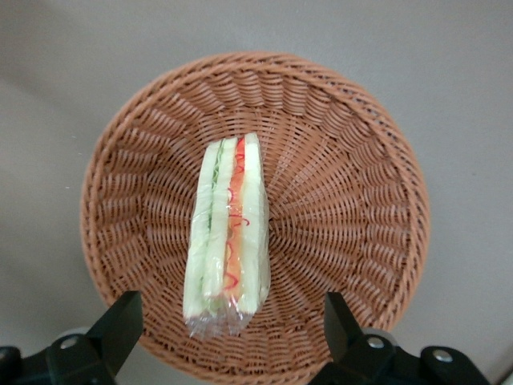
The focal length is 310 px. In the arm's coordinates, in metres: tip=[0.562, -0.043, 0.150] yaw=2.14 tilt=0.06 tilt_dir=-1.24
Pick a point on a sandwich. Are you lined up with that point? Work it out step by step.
Sandwich: at (226, 233)
Where the gripper would land: (242, 269)
Gap right in the picture: about -0.012 m
Gap up in the picture: about 0.020 m
Picture right, in the arm's axes = (cos(yaw), sin(yaw)) = (cos(2.14), sin(2.14)) = (-0.539, 0.842)
Picture up, in the arm's axes = (-sin(yaw), cos(yaw)) = (-0.842, -0.539)
Move = gap right * picture right + gap up * picture up = -0.012 * (-0.539, 0.842) + 0.020 * (-0.842, -0.539) = (-0.010, -0.021) m
New position = tip + move = (0.562, -0.043) + (-0.010, -0.021) = (0.552, -0.064) m
Distance to move = sqrt((-0.010)^2 + (-0.021)^2) = 0.023 m
Lined up (within 0.02 m)? 0.023 >= 0.02, so no
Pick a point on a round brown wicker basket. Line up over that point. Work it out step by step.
Round brown wicker basket: at (345, 193)
Where the gripper would land: (242, 269)
Gap right in the picture: about 0.087 m
Gap up in the picture: about 0.034 m
Picture right, in the arm's axes = (cos(yaw), sin(yaw)) = (cos(2.14), sin(2.14)) = (-0.539, 0.842)
Picture up, in the arm's axes = (-sin(yaw), cos(yaw)) = (-0.842, -0.539)
Move = gap right * picture right + gap up * picture up = 0.087 * (-0.539, 0.842) + 0.034 * (-0.842, -0.539) = (-0.076, 0.055) m
New position = tip + move = (0.562, -0.043) + (-0.076, 0.055) = (0.486, 0.012) m
Distance to move = sqrt((-0.076)^2 + 0.055^2) = 0.094 m
Already lined up (within 0.02 m)? 0.094 >= 0.02, so no
